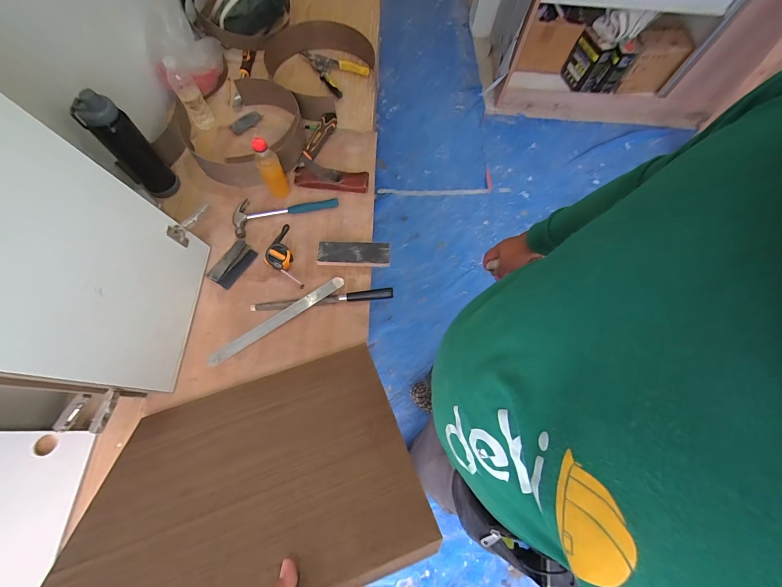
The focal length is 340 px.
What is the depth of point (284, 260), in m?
0.798
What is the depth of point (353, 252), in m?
0.817
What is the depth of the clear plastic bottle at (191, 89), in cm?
92.0
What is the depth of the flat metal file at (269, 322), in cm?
76.8
